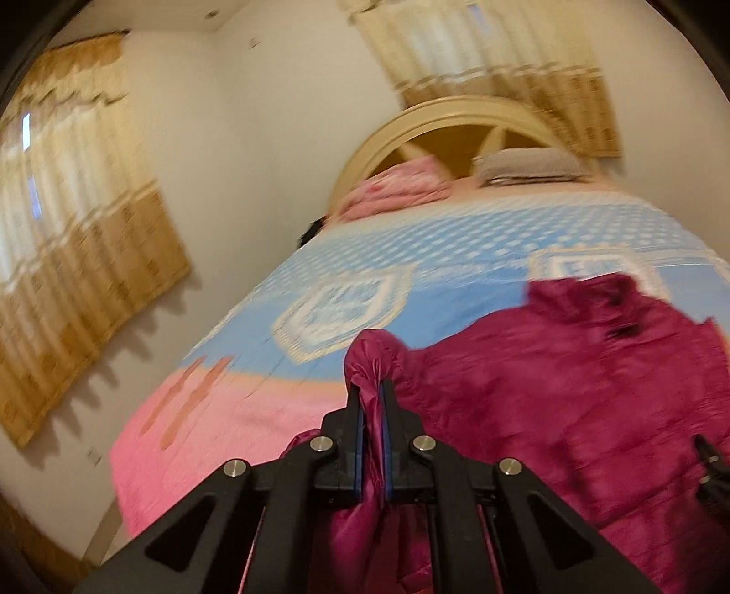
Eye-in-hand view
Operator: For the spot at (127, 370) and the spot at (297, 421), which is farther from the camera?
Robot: the spot at (127, 370)
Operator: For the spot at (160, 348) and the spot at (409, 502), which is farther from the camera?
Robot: the spot at (160, 348)
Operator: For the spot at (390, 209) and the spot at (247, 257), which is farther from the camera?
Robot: the spot at (247, 257)
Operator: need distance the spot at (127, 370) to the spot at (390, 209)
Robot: about 158.5 cm
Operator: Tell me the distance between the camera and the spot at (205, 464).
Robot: about 34.7 cm
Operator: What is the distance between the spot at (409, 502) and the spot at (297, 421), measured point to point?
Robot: about 35.7 cm
